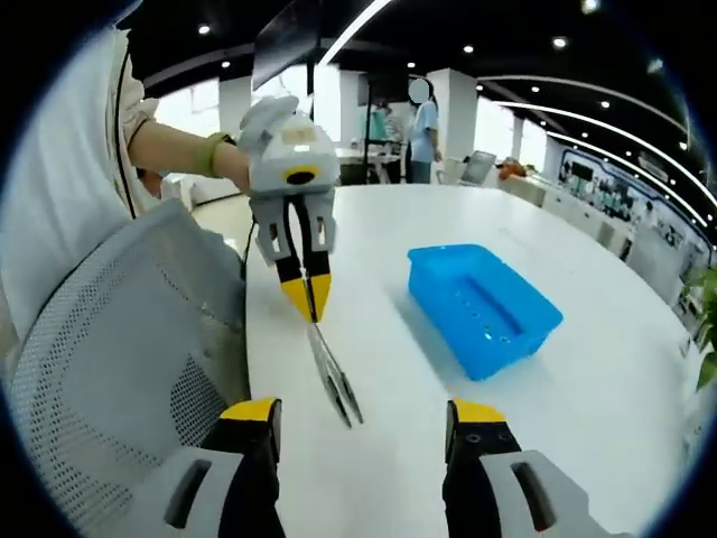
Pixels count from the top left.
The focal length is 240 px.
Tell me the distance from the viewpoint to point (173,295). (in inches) about 7.3 inches
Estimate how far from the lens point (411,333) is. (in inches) about 9.5 inches
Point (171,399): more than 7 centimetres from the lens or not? yep
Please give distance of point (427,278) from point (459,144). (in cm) about 431.2 centimetres
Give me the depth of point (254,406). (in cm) about 8.8 centimetres
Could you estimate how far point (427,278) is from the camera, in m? about 0.249 metres
